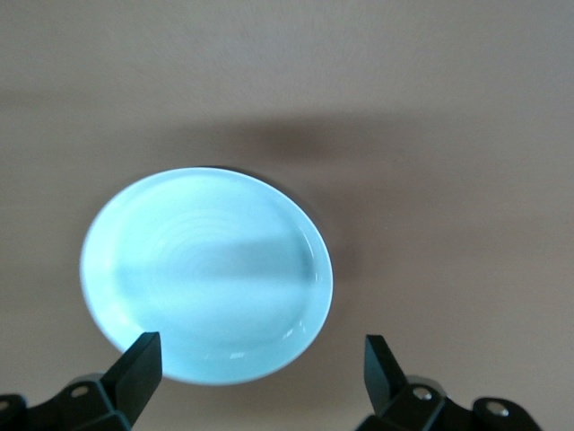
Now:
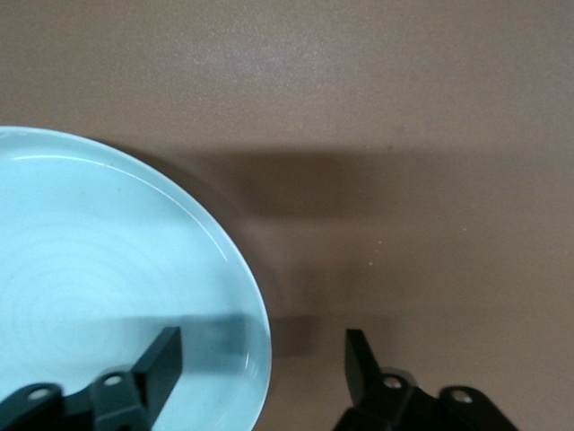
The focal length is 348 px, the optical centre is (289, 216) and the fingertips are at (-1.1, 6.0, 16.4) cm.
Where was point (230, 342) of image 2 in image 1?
[306, 271]
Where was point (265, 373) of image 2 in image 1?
[328, 285]
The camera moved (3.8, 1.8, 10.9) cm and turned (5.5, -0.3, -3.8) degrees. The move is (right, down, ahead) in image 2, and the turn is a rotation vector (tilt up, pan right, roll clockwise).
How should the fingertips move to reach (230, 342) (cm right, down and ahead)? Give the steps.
In image 1: (306, 271)
Lens distortion: small
Corrected for the turn = (306, 271) rotated by (-5.5, 0.3, 3.8) degrees = (303, 307)
Shift in x = 303 − 230 = 73 px
Pixels from centre = 303 − 289 = 14 px
Depth = (focal length × move right − pixels from centre × move ahead) ÷ shift = (348 × 3.8 − 14 × 10.9) ÷ 73 = (1322.4 − 152.6) ÷ 73 = 1169.8 ÷ 73 = 16.0 cm
Right of the camera = (x − centre x) × depth ÷ focal length = (230 − 289) × 16.0 ÷ 348 = -2.7 cm
Down from the camera = (y − centre y) × depth ÷ focal length = (342 − 216) × 16.0 ÷ 348 = 5.8 cm
From the fingertips = (right, down, depth) − fingertips = (-2.7, 5.8, 16.0) − (-1.1, 6.0, 16.4) = (-1.6, -0.2, -0.4) cm
Between the fingers? yes
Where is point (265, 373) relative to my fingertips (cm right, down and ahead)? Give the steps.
In image 1: (328, 285)
Lens distortion: small
Corrected for the turn = (328, 285) rotated by (-5.5, 0.3, 3.8) degrees = (325, 323)
Shift in x = 325 − 265 = 60 px
Pixels from centre = 325 − 289 = 36 px
Depth = (focal length × move right − pixels from centre × move ahead) ÷ shift = (348 × 3.8 − 36 × 10.9) ÷ 60 = (1322.4 − 392.4) ÷ 60 = 930 ÷ 60 = 15.5 cm
Right of the camera = (x − centre x) × depth ÷ focal length = (265 − 289) × 15.5 ÷ 348 = -1.1 cm
Down from the camera = (y − centre y) × depth ÷ focal length = (373 − 216) × 15.5 ÷ 348 = 7.0 cm
From the fingertips = (right, down, depth) − fingertips = (-1.1, 7.0, 15.5) − (-1.1, 6.0, 16.4) = (0.0, 1.0, -0.9) cm
Between the fingers? yes
